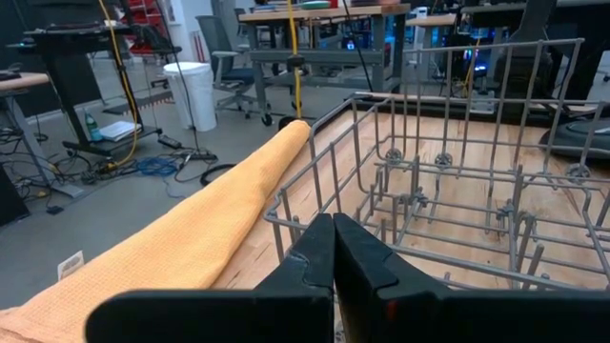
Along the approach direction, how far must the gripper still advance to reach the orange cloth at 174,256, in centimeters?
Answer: 15.4 cm
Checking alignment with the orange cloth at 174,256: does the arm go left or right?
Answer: left
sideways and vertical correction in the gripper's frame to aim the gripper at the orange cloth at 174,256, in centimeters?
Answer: 13.8 cm left / 12.0 cm down
